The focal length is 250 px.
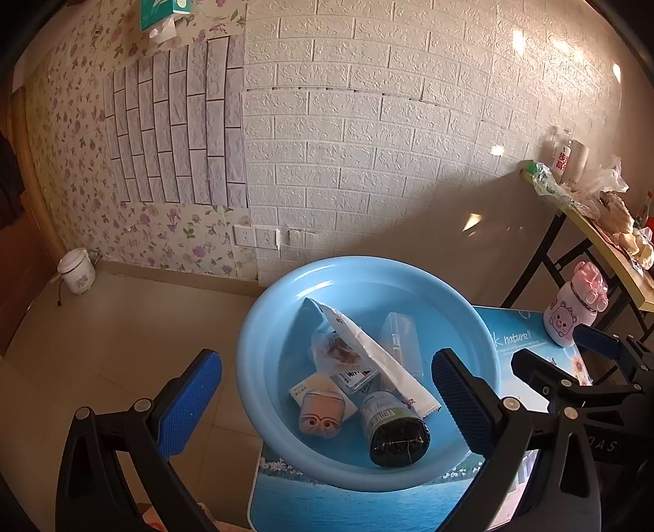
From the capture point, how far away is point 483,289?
94.2cm

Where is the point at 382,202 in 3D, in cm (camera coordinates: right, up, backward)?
(17.6, 23.6, -75.5)

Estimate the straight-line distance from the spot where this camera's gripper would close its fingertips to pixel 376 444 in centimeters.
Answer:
9.6

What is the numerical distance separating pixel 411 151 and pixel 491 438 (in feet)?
2.410

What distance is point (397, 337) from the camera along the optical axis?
10.32 inches

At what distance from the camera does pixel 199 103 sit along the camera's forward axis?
1.849 ft

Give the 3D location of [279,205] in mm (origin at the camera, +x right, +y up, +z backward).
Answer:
(-155, 239, -801)

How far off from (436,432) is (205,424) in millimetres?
872

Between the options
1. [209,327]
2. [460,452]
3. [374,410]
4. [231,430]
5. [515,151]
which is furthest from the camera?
[209,327]

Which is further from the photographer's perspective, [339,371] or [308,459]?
[339,371]

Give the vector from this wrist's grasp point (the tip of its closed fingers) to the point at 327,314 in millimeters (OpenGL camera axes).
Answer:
(1, -5, -139)

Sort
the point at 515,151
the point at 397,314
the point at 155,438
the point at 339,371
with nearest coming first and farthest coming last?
1. the point at 155,438
2. the point at 339,371
3. the point at 397,314
4. the point at 515,151

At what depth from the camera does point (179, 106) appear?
56.2 cm

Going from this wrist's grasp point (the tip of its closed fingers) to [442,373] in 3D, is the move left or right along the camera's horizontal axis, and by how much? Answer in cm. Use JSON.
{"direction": "right", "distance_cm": 5.1}

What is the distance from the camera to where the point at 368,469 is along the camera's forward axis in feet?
0.473

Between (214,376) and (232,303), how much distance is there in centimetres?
107.9

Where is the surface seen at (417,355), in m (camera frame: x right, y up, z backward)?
(0.098, -0.082, -0.248)

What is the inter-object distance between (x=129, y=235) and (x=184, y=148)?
1.969ft

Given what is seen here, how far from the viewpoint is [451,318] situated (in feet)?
0.884

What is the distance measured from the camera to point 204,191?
778 mm

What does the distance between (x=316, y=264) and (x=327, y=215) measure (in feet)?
1.799

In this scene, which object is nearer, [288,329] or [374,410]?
[374,410]

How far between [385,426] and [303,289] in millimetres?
174

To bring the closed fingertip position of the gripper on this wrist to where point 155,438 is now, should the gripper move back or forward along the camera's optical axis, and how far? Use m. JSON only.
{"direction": "back", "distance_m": 0.077}

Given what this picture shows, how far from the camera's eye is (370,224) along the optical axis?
81.4cm

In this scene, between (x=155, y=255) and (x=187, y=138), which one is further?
(x=155, y=255)
